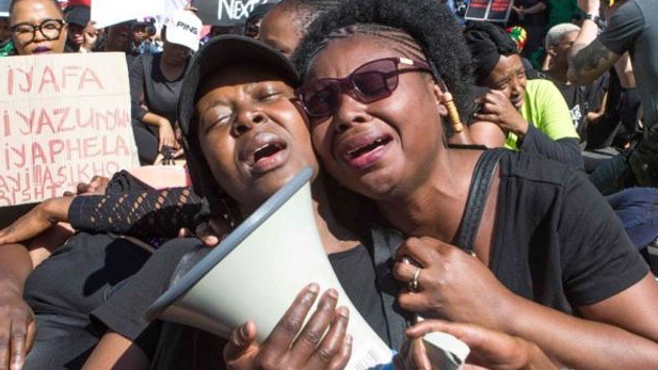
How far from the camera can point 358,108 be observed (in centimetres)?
191

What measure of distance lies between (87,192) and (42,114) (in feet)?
2.83

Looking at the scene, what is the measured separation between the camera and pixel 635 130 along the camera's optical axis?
27.5ft

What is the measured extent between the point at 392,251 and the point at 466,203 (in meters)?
0.21

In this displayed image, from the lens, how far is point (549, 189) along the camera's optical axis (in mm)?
1844

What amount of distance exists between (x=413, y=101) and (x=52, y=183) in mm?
2463

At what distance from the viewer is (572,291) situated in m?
1.85

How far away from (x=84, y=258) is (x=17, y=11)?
2453mm

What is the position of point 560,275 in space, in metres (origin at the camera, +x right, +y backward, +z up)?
(0.50, -1.83, -0.20)

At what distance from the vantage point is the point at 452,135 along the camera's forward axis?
7.21ft

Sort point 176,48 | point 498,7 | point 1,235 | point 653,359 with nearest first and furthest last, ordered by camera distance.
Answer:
point 653,359, point 1,235, point 176,48, point 498,7

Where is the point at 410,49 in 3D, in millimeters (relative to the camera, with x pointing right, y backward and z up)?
(195, -2050, 323)

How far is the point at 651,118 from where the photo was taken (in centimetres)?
491

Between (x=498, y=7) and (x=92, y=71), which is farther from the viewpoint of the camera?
(x=498, y=7)

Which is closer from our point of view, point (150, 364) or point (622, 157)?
point (150, 364)

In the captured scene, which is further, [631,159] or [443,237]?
[631,159]

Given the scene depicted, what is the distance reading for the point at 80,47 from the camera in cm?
930

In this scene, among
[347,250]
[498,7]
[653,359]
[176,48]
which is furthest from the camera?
[498,7]

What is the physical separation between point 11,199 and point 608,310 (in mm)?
2880

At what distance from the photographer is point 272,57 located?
2.10 meters

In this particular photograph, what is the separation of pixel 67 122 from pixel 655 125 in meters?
3.04

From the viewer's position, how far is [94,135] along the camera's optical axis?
405 centimetres

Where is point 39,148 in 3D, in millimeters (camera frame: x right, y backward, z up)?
(-1287, -3913, 159)
